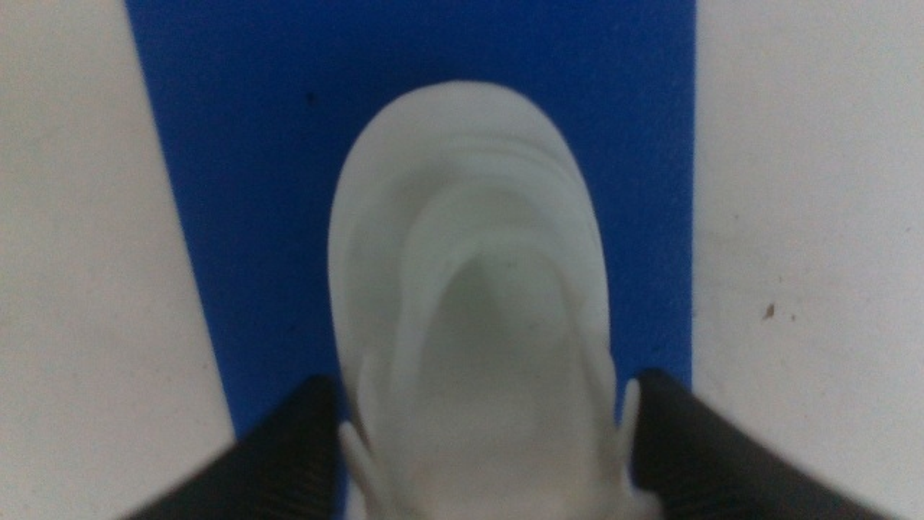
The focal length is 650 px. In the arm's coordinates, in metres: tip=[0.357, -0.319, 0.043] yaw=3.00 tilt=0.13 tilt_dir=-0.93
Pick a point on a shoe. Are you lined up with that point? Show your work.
Shoe: pixel (477, 275)
Spot straight below the gripper: (490, 416)
Error right in the picture ≈ -0.002 m
Error up in the picture ≈ 0.025 m
Picture right, in the arm's axes = (cos(yaw), sin(yaw)) = (cos(3.00), sin(3.00)) = (-0.990, 0.141)
Picture up, in the arm's axes = (-sin(yaw), cos(yaw)) = (-0.141, -0.990)
Move = error right · picture right + error up · picture up = -0.002 · (-0.990, 0.141) + 0.025 · (-0.141, -0.990) = (-0.002, -0.025) m
New position = tip + move = (0.357, -0.319) + (-0.002, -0.025) = (0.355, -0.344) m
Distance to move = √((-0.002)² + (-0.025)²) = 0.025 m
Lined up (within 0.02 m)? 0.025 ≥ 0.02, so no
